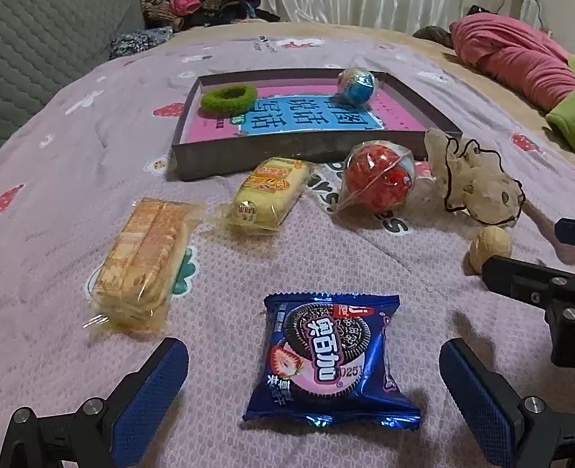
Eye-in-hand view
In the real scene, the spot at (195,273) and the spot at (506,263) are separated by 0.17 m, point to point.
The spot at (333,190) appears at a camera distance of 0.25 m.
The camera's distance to the spot at (195,273) is greater than its distance to the spot at (363,419) by 0.08 m.
The camera sees the spot at (350,392) at a depth of 0.10 m.
